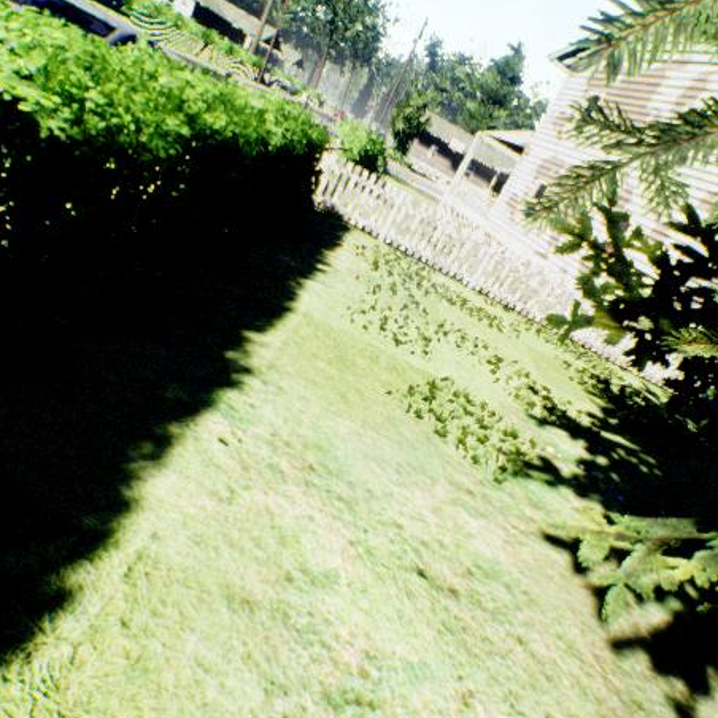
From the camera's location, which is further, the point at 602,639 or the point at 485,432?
the point at 485,432

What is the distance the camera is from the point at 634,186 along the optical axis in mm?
15252

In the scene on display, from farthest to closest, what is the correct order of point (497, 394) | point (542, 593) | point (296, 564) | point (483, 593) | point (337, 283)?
point (337, 283) → point (497, 394) → point (542, 593) → point (483, 593) → point (296, 564)

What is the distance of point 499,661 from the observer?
2962 millimetres

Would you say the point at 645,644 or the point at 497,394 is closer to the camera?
the point at 645,644

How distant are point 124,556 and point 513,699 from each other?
2.22 meters

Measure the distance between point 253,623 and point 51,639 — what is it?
831 millimetres

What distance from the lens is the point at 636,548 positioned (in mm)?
4871

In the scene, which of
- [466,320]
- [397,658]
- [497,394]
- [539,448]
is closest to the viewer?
[397,658]

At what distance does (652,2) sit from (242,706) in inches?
127

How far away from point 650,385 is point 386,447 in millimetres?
11198

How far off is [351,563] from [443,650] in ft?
2.36

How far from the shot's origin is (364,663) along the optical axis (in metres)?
2.60

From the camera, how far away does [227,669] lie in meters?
2.31

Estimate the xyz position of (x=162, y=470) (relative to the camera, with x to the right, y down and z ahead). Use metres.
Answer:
(-1.15, 0.67, 3.15)

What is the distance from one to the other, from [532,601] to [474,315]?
7.20m

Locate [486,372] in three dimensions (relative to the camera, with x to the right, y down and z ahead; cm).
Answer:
(194, 21, 750)

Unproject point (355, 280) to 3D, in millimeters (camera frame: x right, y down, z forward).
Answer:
(-34, -1305, 8492)

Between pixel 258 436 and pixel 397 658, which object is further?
pixel 258 436

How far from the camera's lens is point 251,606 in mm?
2621

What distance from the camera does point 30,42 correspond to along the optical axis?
2.89 m

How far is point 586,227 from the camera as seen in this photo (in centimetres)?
492

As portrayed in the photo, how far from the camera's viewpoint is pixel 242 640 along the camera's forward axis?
8.03 feet
